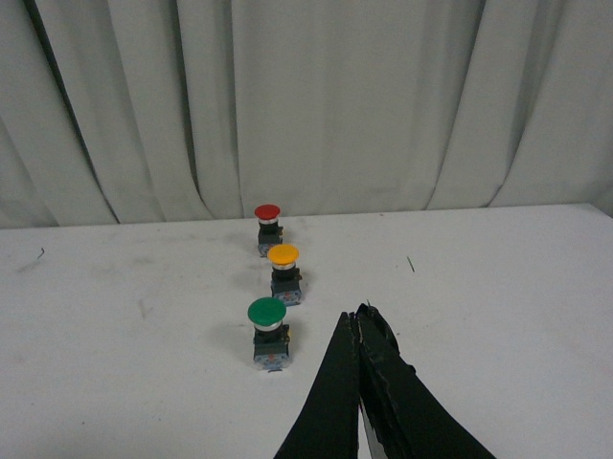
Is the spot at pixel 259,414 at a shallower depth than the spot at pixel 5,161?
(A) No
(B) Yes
B
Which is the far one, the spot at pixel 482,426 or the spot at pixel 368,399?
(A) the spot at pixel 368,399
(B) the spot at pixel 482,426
B
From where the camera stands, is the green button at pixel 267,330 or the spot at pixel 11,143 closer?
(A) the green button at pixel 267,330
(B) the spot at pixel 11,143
A
